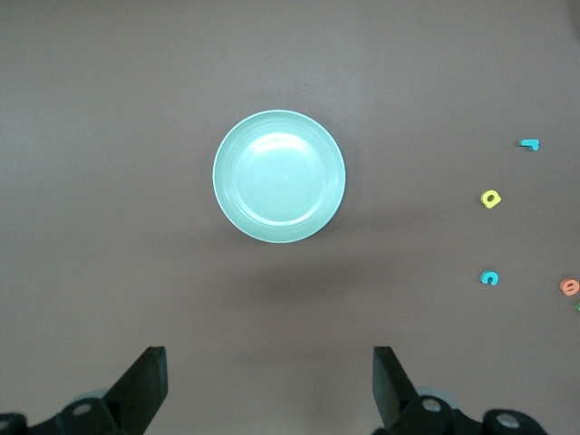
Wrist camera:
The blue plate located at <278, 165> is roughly 7.7in across.
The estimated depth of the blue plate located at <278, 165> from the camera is 21.1in.
